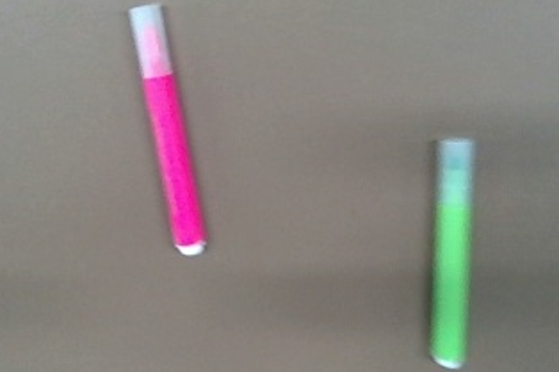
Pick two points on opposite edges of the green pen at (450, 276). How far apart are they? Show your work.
True span ≈ 13.4 cm
Endpoints: (448, 367), (455, 139)
Apparent span = √((455 - 448)² + (367 - 139)²) = 228 px
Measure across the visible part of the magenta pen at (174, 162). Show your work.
True span ≈ 13.4 cm
Endpoints: (143, 5), (193, 255)
Apparent span = √((193 - 143)² + (255 - 5)²) = 255 px
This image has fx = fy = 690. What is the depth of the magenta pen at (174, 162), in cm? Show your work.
Depth = focal length × true span / apparent span = 690 × 13.4 / 255 = 36.3 cm
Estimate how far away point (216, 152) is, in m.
0.373
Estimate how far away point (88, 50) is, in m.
0.359
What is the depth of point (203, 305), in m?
0.399
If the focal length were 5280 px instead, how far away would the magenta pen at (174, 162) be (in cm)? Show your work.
Depth = focal length × true span / apparent span = 5280 × 13.4 / 255 = 277.5 cm
